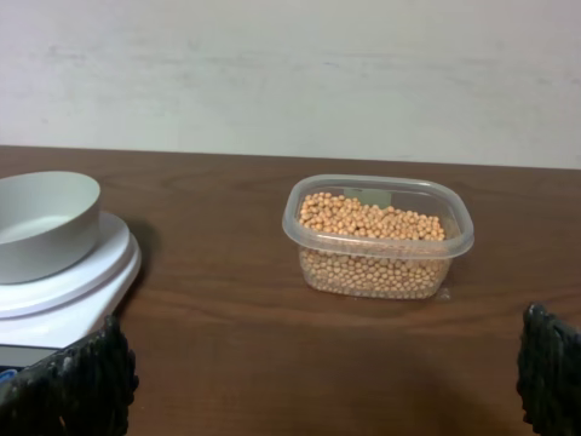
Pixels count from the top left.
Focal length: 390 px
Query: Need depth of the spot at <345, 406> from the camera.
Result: About 10.5 in
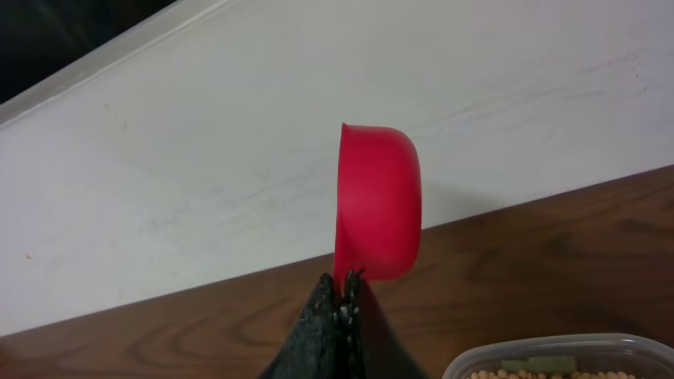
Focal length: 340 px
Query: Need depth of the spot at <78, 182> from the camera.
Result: About 19.2 in
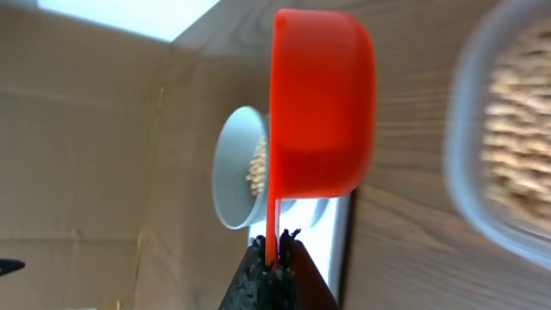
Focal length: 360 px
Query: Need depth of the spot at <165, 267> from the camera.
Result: About 32.8 in
